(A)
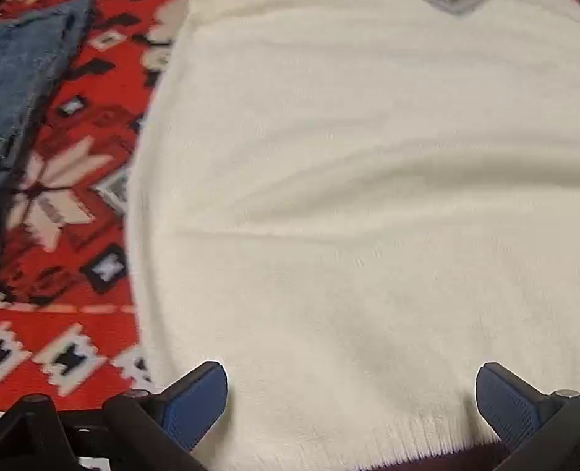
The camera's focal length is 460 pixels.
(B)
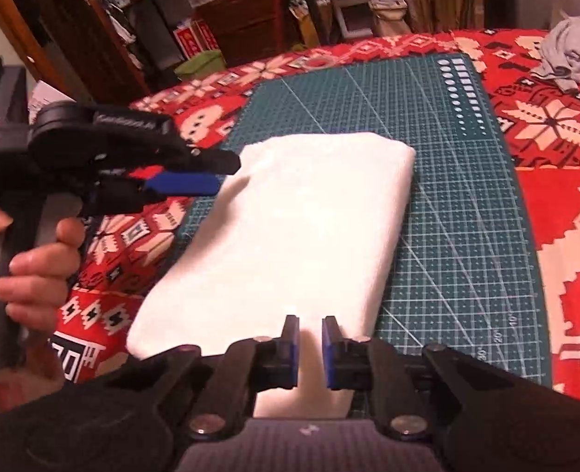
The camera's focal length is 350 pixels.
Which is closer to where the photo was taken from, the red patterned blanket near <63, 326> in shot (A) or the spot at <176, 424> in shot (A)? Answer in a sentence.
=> Of the spot at <176, 424> in shot (A) and the red patterned blanket near <63, 326> in shot (A), the one nearer the lens is the spot at <176, 424> in shot (A).
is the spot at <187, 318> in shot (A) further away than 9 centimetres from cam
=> Yes.
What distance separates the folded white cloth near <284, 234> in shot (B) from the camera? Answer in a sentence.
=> The photo places the folded white cloth near <284, 234> in shot (B) at a depth of 22.1 centimetres.
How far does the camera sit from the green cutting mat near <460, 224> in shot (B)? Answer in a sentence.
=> The camera depth at the green cutting mat near <460, 224> in shot (B) is 22.3 centimetres.
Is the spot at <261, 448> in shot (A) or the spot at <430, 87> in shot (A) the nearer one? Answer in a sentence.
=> Checking the spot at <261, 448> in shot (A) against the spot at <430, 87> in shot (A), the one with less depth is the spot at <261, 448> in shot (A).
